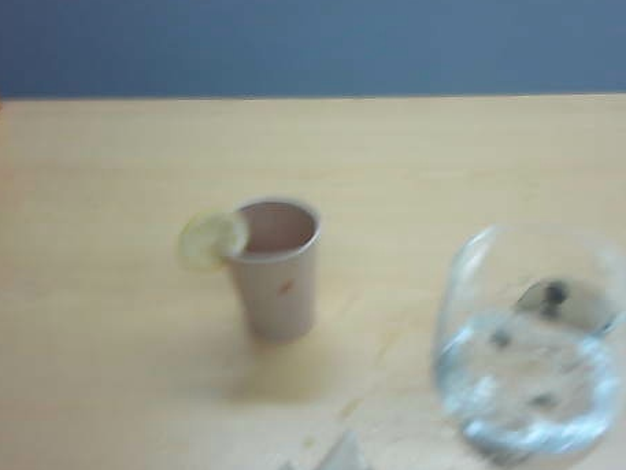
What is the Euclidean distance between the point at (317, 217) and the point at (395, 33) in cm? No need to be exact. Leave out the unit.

41

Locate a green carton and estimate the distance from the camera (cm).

not in frame

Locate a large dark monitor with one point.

no large dark monitor in this image

